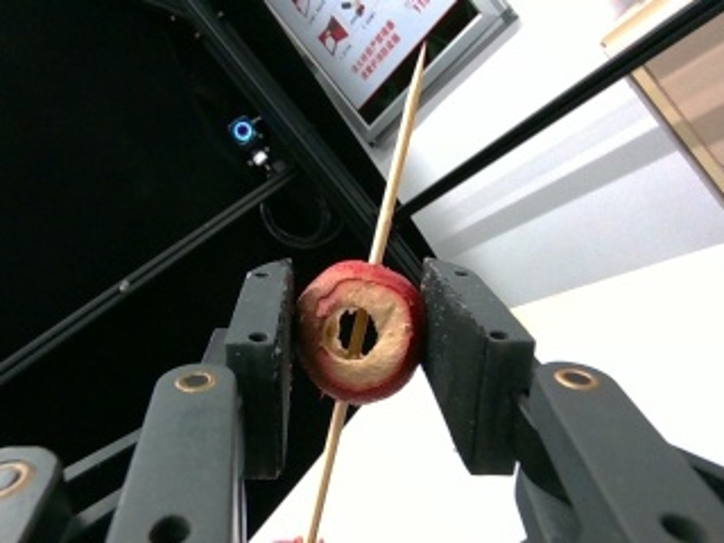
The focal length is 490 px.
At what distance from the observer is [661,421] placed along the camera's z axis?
28.0 centimetres

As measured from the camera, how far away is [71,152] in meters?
1.210

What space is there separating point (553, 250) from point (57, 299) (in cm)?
140.1

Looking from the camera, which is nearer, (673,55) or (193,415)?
(193,415)

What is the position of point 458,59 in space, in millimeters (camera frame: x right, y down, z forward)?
(268, -597, 1411)

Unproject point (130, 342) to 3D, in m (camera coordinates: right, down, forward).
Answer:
(-0.580, 0.179, 1.181)

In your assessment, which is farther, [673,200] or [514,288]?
[514,288]

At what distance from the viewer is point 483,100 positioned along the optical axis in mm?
1438

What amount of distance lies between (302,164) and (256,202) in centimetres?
18.4

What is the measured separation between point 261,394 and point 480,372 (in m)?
0.033

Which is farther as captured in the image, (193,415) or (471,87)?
(471,87)

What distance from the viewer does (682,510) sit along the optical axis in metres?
0.049

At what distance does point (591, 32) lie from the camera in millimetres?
1234

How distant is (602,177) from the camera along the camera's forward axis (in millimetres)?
1397

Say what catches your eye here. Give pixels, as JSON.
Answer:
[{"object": "thin wooden skewer", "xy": [383, 216]}]

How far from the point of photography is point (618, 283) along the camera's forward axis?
17.64 inches

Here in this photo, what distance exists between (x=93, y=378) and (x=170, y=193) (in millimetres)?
537

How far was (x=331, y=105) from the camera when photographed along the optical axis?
57.51 inches
